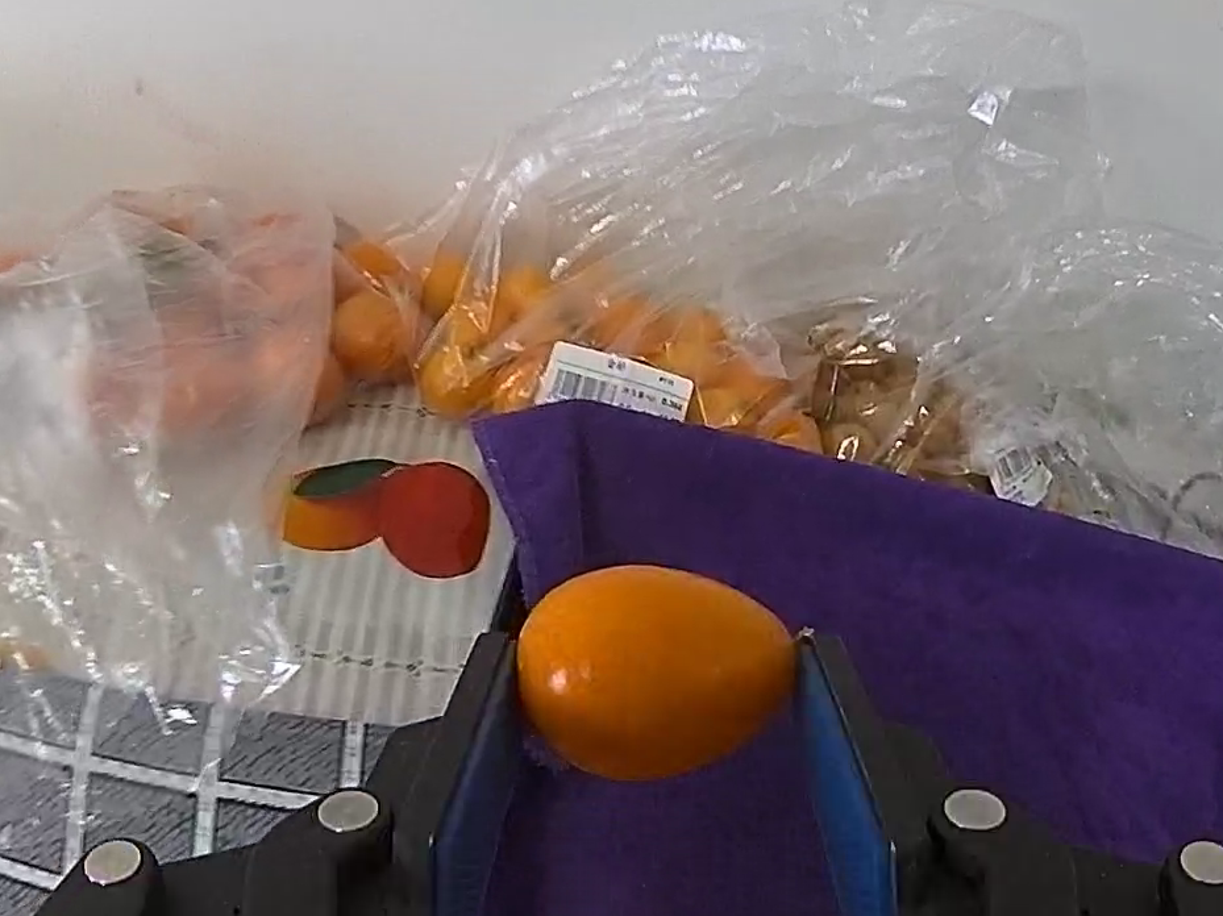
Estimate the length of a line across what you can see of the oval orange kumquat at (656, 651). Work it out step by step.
Real size: about 3.2 cm
Edges: (656, 566), (656, 779)
Size in pixels = 779 - 566 = 213 px
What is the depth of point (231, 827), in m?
0.188
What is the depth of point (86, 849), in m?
0.168
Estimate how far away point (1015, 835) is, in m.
0.068
